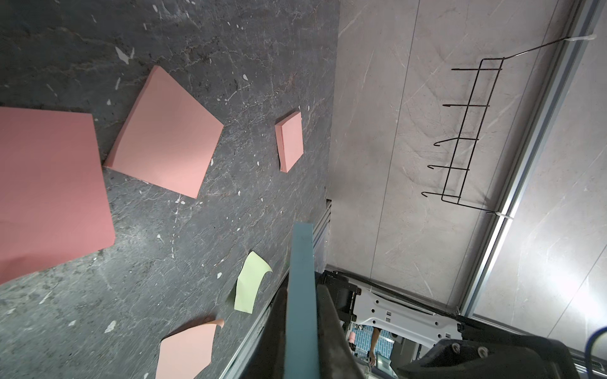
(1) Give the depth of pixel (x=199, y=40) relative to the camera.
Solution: about 0.185 metres
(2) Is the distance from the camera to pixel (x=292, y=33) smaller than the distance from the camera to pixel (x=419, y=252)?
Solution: yes
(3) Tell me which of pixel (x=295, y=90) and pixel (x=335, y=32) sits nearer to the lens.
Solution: pixel (x=295, y=90)
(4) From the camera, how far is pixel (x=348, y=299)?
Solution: about 0.415 metres
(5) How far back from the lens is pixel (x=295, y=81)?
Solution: about 0.361 metres
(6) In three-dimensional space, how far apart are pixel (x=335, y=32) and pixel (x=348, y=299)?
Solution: about 0.563 metres
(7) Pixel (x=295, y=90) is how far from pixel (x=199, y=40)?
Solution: about 0.200 metres
